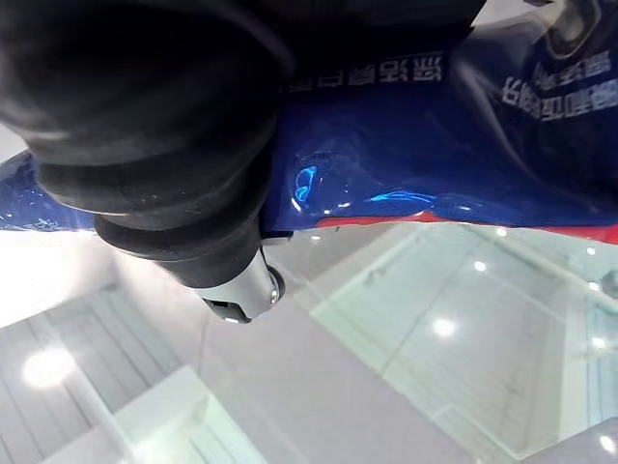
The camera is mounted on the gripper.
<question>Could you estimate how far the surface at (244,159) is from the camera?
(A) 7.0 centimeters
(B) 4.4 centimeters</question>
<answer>A</answer>
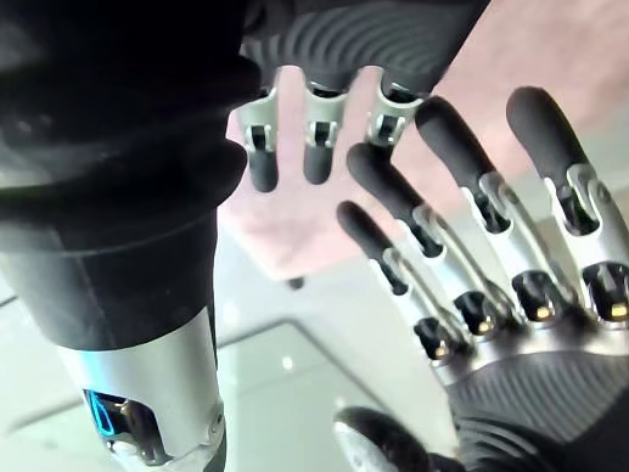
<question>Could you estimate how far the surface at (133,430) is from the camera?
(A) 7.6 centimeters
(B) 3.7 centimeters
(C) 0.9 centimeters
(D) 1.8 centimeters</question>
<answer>A</answer>
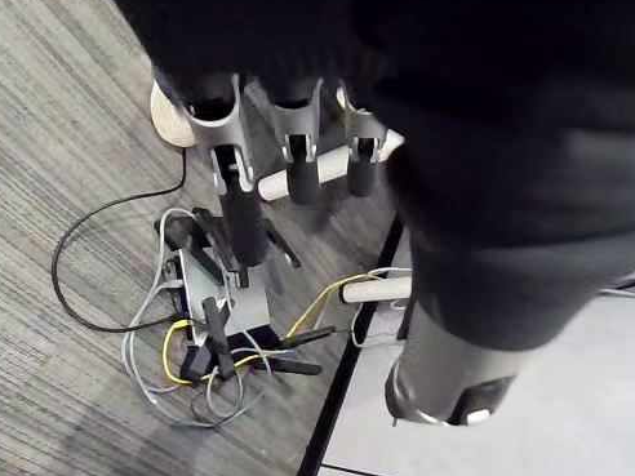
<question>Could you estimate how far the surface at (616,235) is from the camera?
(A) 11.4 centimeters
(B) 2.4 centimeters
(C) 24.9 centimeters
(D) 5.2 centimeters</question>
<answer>D</answer>
